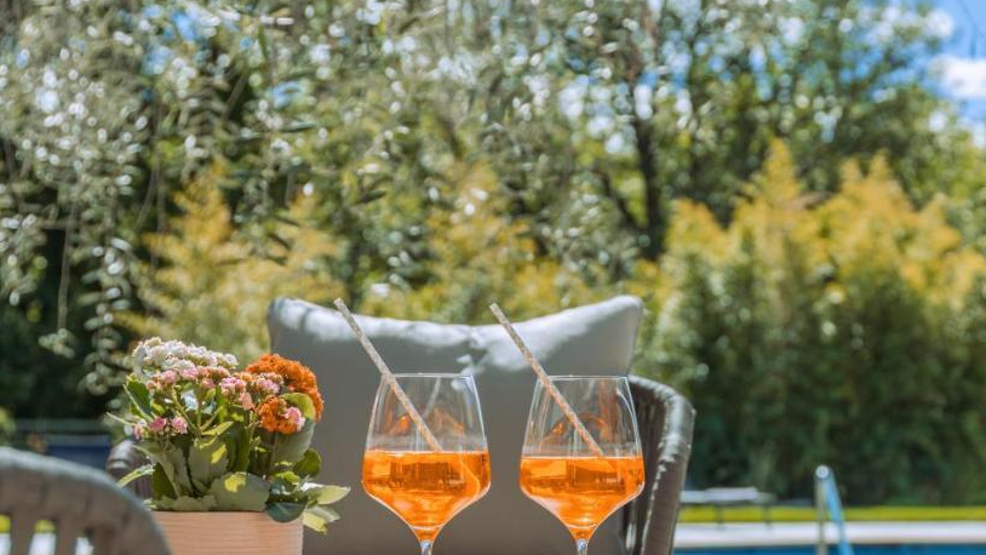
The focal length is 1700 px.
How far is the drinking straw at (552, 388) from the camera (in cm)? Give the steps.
Opposite edges: (490, 303), (597, 454)
Real size ≈ 15.8 cm
Size in pixels = √((597 - 490)² + (454 - 303)²) = 185 px
Depth = focal length · real size / size in pixels = 1700 · 15.8 / 185 = 145.2 cm
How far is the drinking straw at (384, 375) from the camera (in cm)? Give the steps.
Opposite edges: (336, 299), (436, 450)
Real size ≈ 15.5 cm
Size in pixels = √((436 - 336)² + (450 - 299)²) = 181 px
Depth = focal length · real size / size in pixels = 1700 · 15.5 / 181 = 145.6 cm
